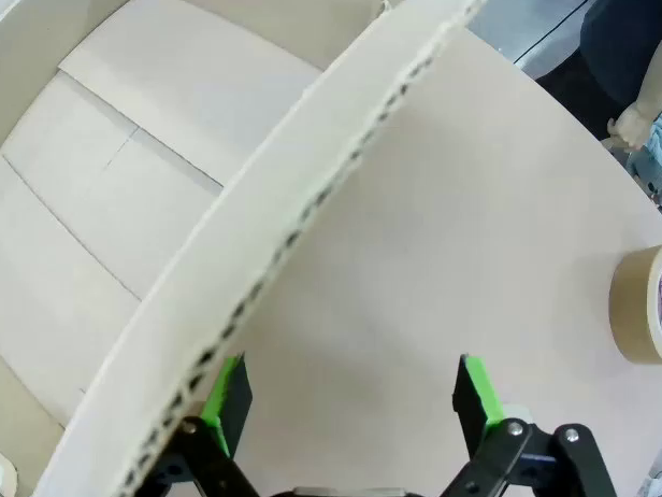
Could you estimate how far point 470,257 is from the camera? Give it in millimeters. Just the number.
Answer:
271
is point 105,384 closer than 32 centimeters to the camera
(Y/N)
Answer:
Y
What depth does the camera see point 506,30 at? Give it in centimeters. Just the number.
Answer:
140.7
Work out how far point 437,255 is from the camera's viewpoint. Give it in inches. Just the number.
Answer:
10.6
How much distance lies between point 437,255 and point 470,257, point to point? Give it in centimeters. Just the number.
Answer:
2.6
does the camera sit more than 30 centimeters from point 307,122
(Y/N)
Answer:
N
